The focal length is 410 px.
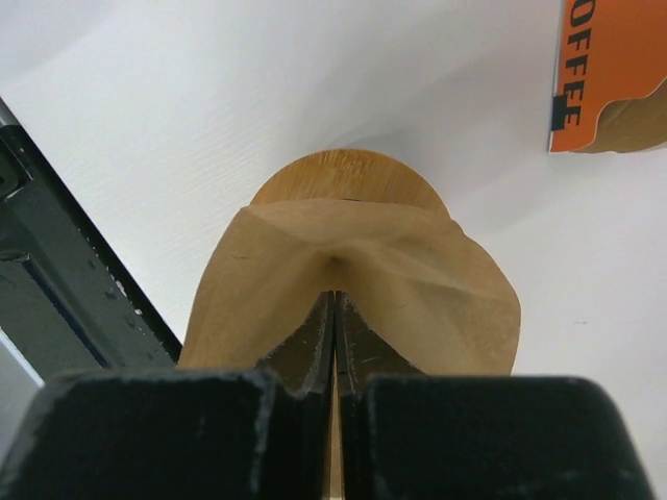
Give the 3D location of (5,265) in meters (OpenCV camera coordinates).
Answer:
(-0.279, 0.011, 0.338)

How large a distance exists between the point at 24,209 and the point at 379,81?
0.300 m

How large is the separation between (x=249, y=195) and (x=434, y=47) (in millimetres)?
175

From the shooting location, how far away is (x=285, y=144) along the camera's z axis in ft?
1.020

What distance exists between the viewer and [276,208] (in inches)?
5.99

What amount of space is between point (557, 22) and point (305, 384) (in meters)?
0.323

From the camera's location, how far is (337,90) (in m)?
0.299

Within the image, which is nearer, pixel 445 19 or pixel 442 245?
pixel 442 245

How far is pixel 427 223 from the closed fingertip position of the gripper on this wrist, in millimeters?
45

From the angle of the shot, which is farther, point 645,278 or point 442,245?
point 645,278

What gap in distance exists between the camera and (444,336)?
0.154 meters

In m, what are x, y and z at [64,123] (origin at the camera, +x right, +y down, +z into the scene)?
(-0.211, -0.099, 0.310)

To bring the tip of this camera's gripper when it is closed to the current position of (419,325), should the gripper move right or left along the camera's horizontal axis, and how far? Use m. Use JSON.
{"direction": "right", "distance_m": 0.032}

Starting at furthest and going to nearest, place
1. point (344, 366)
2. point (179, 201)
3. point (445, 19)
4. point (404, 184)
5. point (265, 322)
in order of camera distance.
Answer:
1. point (179, 201)
2. point (445, 19)
3. point (404, 184)
4. point (265, 322)
5. point (344, 366)

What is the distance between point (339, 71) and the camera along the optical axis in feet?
0.969

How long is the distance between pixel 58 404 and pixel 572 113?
0.318 meters

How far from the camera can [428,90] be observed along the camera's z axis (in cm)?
29.7

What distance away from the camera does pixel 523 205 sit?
0.318 meters

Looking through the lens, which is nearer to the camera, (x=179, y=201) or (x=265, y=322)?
(x=265, y=322)

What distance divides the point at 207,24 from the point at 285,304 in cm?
24.1

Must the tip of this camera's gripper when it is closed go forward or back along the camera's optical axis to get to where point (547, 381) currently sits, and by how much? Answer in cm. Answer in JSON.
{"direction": "back", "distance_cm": 11.6}

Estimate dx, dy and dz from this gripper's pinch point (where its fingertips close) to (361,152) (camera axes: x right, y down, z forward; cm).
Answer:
(1.3, -6.8, 6.1)

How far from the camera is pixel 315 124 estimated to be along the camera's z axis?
0.306 m

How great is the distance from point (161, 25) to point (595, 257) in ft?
1.239

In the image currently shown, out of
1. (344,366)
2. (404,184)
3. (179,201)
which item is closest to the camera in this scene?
(344,366)

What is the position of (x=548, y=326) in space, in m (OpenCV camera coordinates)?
(0.180, 0.063, 0.346)

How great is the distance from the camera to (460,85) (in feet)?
0.969
